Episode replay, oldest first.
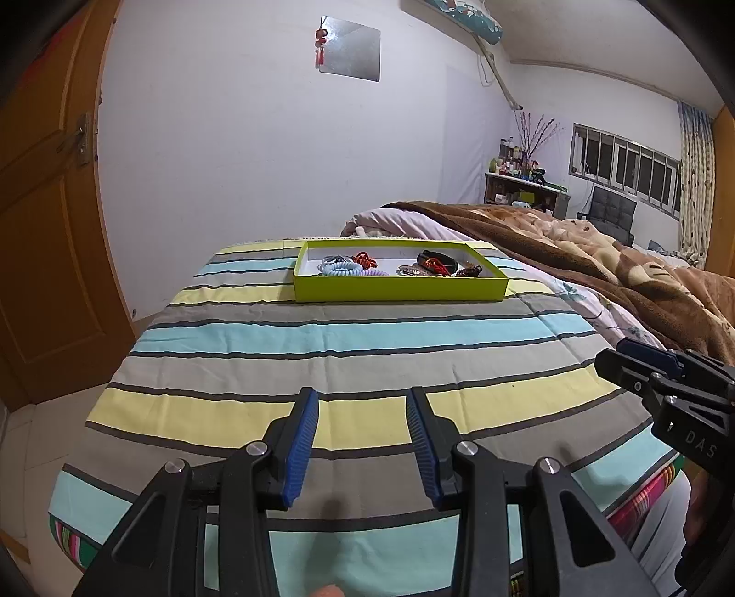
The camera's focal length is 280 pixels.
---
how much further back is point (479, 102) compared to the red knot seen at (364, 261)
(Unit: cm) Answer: 130.0 centimetres.
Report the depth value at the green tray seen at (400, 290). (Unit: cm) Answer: 33.6 centimetres.
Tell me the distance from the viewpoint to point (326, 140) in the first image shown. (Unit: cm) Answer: 125.0 centimetres.
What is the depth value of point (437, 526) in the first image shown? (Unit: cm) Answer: 12.4 centimetres.
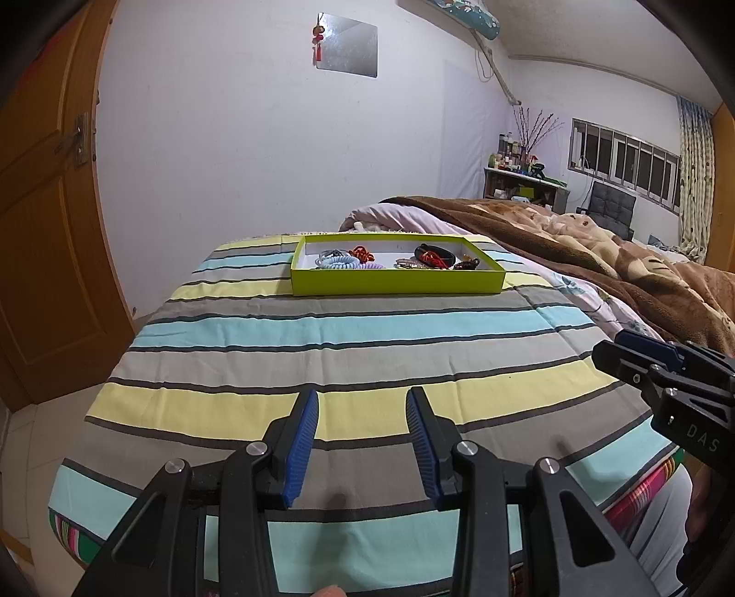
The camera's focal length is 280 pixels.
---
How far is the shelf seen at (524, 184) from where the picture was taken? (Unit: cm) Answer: 209.3 centimetres.
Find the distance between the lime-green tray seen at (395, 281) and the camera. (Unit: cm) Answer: 33.6 centimetres.
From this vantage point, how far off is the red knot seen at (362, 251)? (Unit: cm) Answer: 42.2 centimetres.
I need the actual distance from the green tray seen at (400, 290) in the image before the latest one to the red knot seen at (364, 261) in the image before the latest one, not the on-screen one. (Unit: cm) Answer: 9.9 centimetres.
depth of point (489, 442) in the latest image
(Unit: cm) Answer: 17.0 centimetres.
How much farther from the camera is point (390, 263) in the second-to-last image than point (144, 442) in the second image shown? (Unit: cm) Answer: 30.3 centimetres.
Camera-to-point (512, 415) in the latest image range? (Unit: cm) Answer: 18.9 centimetres.
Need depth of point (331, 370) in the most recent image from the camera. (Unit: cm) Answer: 23.1 centimetres.
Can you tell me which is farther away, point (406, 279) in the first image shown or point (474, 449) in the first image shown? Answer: Point (406, 279) in the first image shown.
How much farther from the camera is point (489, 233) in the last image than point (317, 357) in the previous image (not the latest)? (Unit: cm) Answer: 50.0 centimetres.
